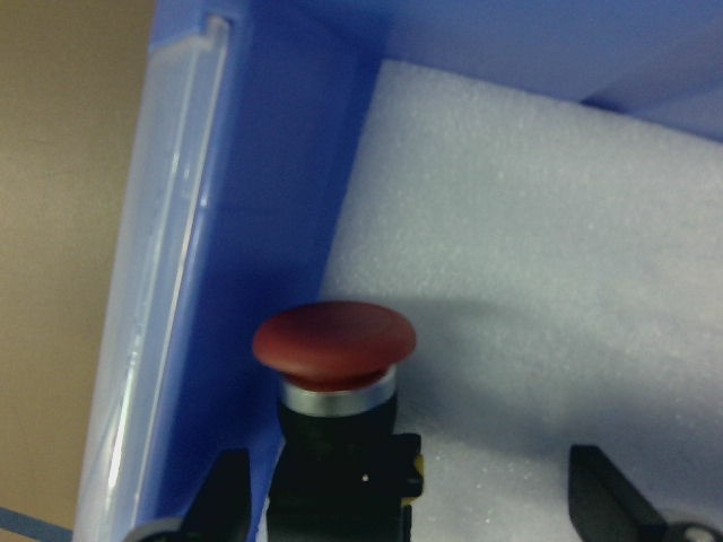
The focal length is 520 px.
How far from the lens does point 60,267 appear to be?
18.6 cm

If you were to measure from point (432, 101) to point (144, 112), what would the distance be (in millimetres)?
72

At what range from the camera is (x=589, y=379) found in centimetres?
14.7

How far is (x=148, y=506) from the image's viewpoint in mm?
124

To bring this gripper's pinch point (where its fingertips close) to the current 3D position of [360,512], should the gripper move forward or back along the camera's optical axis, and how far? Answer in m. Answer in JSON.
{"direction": "back", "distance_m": 0.038}

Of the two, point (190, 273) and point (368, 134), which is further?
point (368, 134)

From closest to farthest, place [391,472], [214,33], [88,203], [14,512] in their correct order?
[214,33]
[391,472]
[88,203]
[14,512]

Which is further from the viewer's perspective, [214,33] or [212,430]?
[212,430]

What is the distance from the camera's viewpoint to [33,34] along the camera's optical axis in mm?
173

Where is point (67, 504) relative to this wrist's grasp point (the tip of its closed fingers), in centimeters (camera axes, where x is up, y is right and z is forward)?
(-3.3, -12.8, 4.3)

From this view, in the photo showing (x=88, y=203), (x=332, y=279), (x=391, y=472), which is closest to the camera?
(x=391, y=472)

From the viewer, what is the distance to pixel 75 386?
0.194 m

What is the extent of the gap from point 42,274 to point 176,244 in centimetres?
10.8

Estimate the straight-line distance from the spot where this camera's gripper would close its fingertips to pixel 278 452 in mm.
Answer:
40

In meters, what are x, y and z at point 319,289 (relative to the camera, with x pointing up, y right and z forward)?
(-0.005, -0.013, 0.153)

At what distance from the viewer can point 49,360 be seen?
0.193 metres

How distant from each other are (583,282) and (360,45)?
0.085 metres

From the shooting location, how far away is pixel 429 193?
14.3 centimetres

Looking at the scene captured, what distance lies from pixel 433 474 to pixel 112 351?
97mm

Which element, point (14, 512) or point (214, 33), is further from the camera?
point (14, 512)

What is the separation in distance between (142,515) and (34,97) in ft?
0.464

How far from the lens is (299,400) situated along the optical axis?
0.119m

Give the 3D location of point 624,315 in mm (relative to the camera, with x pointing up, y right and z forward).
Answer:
(-12, 71, 142)

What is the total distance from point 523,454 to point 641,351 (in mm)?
44

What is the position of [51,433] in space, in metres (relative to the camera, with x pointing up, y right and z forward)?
(-0.061, -0.119, 0.199)

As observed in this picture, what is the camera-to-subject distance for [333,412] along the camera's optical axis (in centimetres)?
11.8

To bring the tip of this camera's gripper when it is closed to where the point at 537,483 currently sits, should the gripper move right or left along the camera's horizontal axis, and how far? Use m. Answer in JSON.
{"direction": "right", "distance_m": 0.039}
